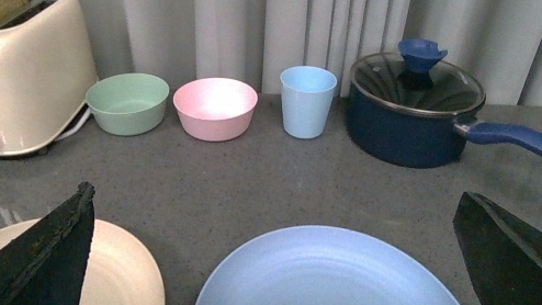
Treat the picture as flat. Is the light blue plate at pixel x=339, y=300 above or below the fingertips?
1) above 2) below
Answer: 2
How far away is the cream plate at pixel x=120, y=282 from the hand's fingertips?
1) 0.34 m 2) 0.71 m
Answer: 1
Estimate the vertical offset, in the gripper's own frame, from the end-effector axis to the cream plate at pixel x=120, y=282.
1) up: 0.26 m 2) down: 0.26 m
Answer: 2
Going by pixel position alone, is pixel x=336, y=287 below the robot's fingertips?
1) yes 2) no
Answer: 1
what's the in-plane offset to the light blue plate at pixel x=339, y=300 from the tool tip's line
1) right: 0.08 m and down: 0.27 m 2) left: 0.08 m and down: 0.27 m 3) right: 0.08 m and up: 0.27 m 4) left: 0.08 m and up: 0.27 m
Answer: 1
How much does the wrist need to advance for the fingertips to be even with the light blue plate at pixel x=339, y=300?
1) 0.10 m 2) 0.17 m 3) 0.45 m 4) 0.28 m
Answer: 2
